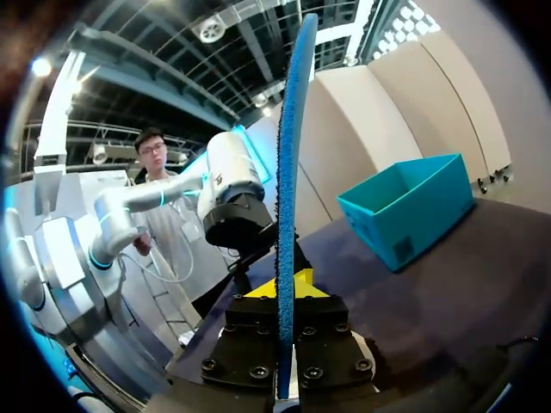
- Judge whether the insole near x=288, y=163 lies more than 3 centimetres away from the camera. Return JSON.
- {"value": true}
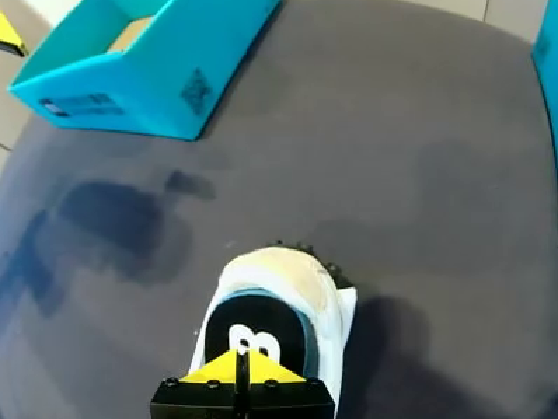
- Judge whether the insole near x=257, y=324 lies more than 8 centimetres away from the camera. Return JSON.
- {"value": true}
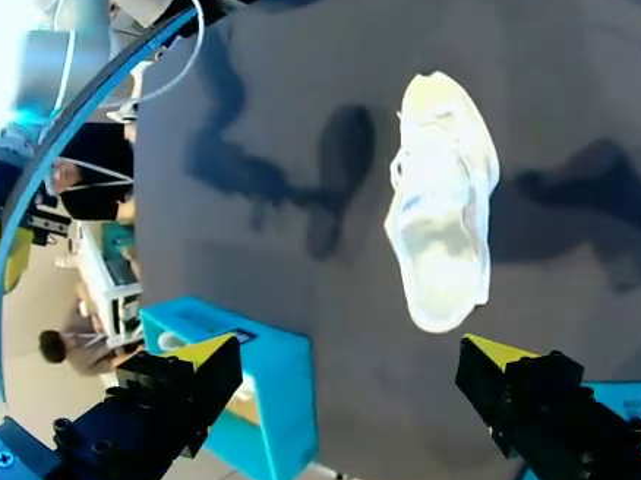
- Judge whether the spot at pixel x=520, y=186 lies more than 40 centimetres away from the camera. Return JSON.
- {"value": false}
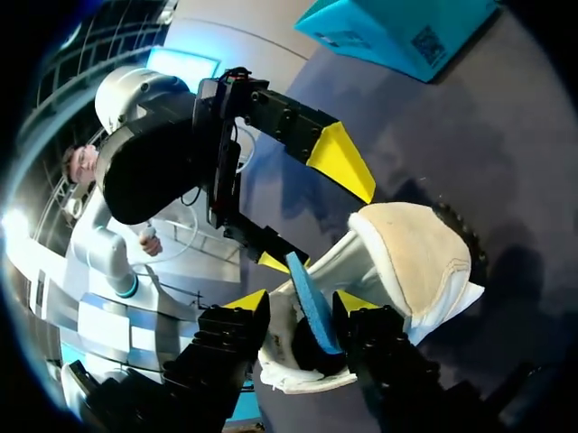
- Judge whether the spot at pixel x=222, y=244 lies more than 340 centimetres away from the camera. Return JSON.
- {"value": false}
